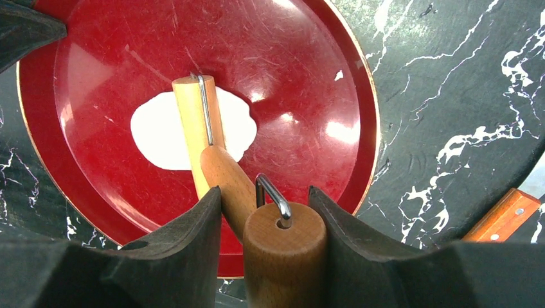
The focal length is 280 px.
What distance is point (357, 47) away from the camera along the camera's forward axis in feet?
0.65

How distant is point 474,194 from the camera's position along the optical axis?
24.9cm

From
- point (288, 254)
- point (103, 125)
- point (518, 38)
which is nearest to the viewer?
point (288, 254)

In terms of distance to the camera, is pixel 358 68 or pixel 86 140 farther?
pixel 86 140

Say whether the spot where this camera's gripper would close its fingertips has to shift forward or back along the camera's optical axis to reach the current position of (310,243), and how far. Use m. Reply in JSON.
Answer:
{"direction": "back", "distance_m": 0.059}

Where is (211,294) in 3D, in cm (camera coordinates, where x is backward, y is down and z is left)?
(-10.4, 5.1, 2.3)

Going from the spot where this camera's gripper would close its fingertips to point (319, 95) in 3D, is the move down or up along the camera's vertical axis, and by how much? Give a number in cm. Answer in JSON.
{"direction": "up", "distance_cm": 6.7}

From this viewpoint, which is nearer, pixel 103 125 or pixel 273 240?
pixel 273 240

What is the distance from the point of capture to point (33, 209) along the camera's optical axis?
0.32 meters

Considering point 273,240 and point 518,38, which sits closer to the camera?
point 273,240

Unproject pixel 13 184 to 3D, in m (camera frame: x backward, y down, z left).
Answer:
(-0.311, 0.031, 0.293)

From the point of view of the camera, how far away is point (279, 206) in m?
0.10

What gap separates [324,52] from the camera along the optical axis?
0.689ft

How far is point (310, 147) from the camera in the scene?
0.804 ft

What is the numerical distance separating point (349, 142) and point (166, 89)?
0.16m

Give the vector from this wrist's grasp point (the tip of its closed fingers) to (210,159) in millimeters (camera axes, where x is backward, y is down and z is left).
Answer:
(-37, -16, 34)

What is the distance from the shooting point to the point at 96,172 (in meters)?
0.29

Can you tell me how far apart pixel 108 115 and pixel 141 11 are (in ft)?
0.33

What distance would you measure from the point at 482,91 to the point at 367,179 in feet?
0.36

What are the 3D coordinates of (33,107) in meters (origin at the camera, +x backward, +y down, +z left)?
(-0.245, -0.044, 0.214)

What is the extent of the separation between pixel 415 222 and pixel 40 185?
401 mm

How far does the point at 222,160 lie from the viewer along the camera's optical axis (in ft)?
0.58

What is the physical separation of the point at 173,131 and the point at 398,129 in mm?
193

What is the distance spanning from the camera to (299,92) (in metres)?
0.23

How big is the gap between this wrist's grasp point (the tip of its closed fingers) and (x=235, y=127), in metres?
0.10

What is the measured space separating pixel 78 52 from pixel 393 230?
1.087 feet

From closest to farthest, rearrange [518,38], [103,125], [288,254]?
[288,254], [518,38], [103,125]
